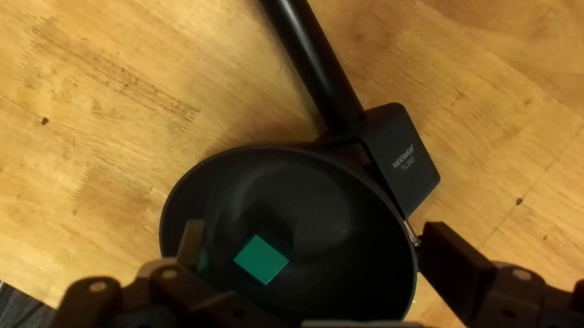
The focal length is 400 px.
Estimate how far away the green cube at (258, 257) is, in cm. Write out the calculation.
True span ≈ 3.2 cm
Opposite edges: (244, 246), (277, 273)
Span in pixels = √((277 - 244)² + (273 - 246)²) = 43 px
Depth = focal length · true span / span in pixels = 400 · 3.2 / 43 = 29.8 cm
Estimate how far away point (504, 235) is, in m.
0.338
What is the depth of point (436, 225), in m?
0.151
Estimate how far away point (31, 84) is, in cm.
30.9
